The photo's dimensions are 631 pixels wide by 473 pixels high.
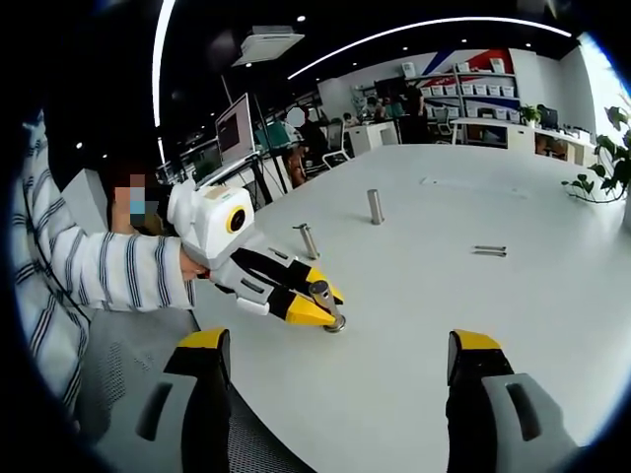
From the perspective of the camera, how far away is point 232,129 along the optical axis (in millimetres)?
728

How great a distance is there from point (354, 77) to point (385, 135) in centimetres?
290.6

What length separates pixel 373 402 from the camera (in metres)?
0.141

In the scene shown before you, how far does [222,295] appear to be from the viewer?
332mm

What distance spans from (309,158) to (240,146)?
1691 mm

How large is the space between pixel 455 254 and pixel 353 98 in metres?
6.257

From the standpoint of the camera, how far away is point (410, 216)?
0.381 m

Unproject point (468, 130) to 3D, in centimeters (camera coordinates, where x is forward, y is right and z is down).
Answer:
(327.1, 298.6, -237.4)

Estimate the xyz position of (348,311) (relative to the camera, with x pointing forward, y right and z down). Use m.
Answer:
(0.241, 0.023, 0.084)

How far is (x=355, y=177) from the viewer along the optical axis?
0.684 m

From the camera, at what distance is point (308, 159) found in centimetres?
230.8

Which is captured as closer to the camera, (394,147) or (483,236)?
(483,236)

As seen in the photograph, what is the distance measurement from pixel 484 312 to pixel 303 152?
2.456m

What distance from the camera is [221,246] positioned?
0.173m

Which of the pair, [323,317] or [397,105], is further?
[397,105]

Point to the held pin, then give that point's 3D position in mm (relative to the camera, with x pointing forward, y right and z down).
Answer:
[326,303], at (194, -2, 59)

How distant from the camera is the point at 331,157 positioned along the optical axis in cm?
232.5

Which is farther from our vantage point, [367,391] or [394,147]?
[394,147]
